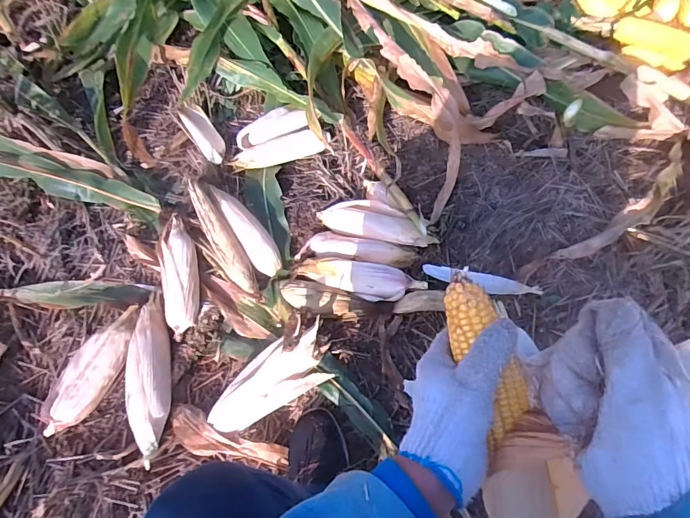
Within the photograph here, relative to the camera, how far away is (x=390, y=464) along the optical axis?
0.31m

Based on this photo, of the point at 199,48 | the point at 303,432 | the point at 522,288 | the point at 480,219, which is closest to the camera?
the point at 303,432

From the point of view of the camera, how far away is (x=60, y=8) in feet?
4.39

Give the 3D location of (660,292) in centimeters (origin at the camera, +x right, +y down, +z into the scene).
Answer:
(60.2, 6.3, 80.5)

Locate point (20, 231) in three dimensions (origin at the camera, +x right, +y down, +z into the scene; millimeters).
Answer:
(-747, -63, 1010)

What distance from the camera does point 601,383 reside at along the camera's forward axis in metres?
0.28

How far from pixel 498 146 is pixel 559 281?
0.37 metres

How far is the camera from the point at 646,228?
34.35 inches

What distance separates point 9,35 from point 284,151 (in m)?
0.93

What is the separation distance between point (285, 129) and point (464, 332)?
86.1 centimetres

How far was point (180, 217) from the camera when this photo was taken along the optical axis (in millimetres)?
918

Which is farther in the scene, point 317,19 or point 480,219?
point 317,19

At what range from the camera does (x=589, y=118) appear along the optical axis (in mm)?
1022

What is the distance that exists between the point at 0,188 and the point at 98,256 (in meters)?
0.38

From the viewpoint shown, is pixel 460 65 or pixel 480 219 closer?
pixel 480 219

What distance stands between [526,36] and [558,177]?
0.40m

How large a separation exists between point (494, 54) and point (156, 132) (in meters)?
0.87

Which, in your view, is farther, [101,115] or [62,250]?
[101,115]

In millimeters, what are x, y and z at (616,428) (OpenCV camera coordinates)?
(170, 106, 264)

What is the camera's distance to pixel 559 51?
1.08 metres

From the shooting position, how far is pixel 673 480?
24.0cm

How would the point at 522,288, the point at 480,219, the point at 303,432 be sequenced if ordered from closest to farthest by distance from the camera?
the point at 303,432, the point at 522,288, the point at 480,219

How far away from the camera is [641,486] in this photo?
0.816ft
